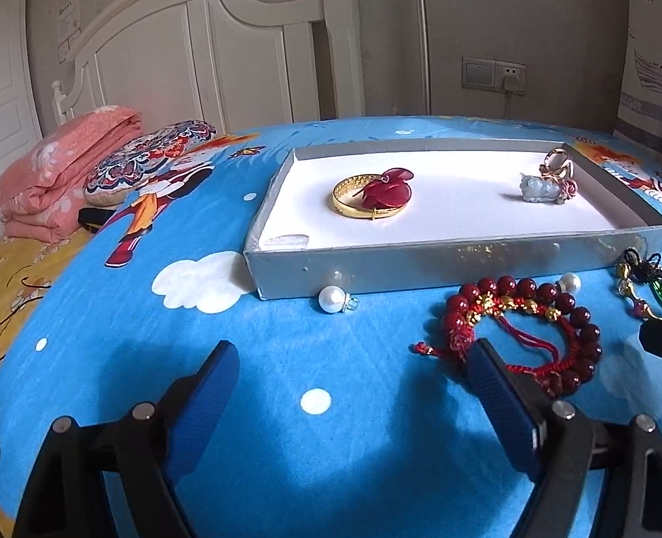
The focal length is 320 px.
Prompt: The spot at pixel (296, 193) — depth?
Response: Around 26.4 cm.

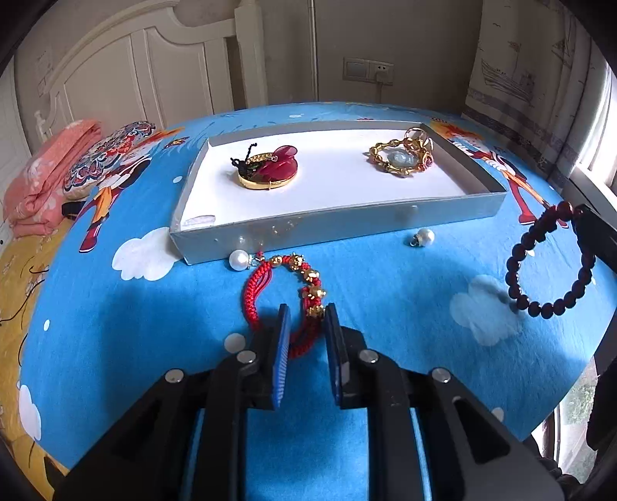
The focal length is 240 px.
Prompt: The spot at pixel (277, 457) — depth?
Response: Around 8.3 cm.

